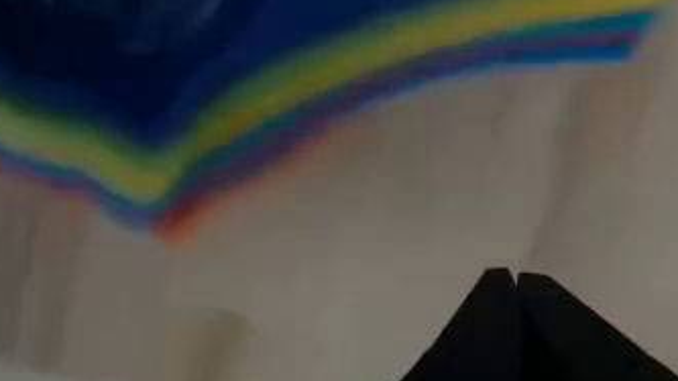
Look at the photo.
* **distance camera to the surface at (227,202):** 18.2 centimetres
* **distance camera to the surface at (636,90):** 18.1 centimetres
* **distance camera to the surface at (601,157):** 18.4 centimetres
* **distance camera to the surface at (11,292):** 18.4 centimetres
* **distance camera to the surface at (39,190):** 18.0 centimetres
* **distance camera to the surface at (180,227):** 18.3 centimetres
